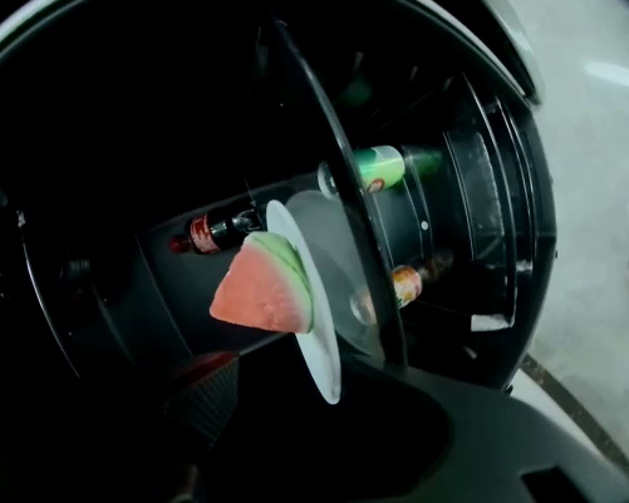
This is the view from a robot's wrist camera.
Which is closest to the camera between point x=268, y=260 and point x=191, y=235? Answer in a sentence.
That's point x=268, y=260.

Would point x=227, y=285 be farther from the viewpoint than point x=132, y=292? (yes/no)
No.

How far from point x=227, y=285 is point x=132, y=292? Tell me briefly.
Around 29.3 cm.

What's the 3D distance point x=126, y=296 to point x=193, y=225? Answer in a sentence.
They're about 18.5 cm apart.

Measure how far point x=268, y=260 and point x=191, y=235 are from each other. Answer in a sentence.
That's roughly 20.3 cm.

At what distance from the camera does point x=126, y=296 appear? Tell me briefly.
22.2 cm, roughly.

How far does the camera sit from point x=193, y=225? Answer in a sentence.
That's 23.0 cm.

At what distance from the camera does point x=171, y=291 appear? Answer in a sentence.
It's about 25.4 cm away.

